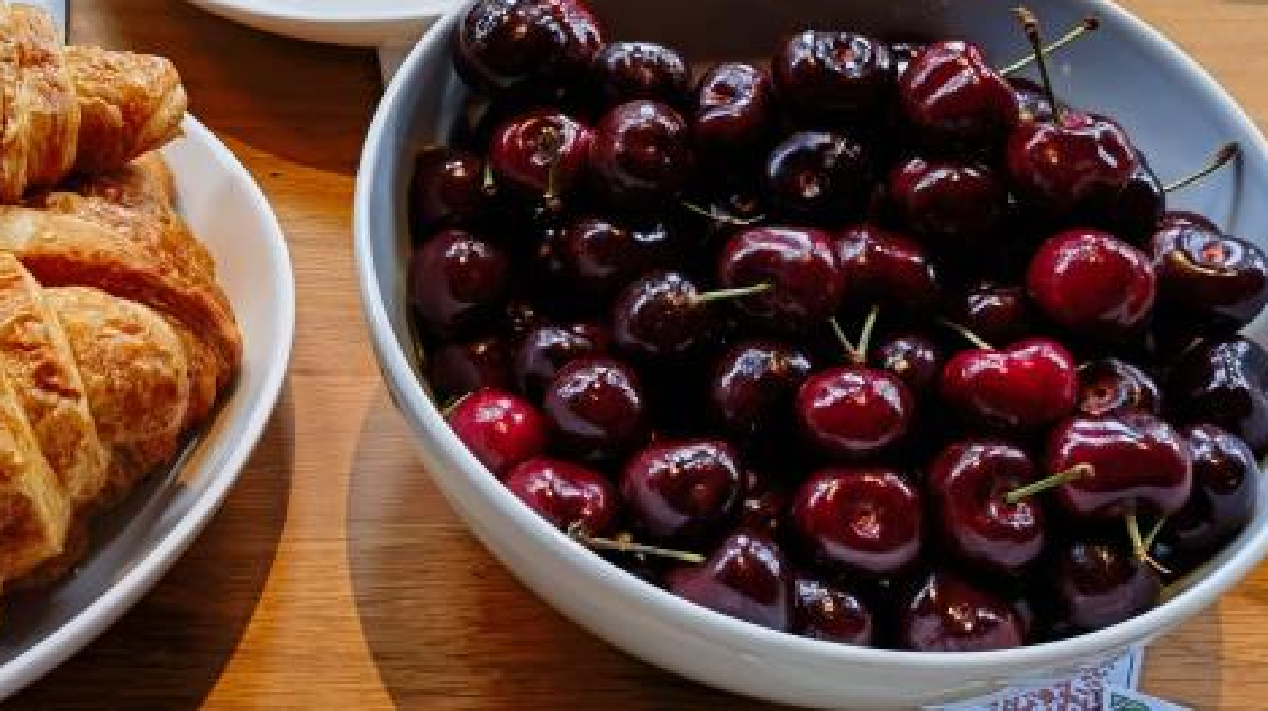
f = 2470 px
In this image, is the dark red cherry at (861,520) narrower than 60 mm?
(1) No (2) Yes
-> 2
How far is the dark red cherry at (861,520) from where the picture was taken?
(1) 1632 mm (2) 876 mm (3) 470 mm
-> 3
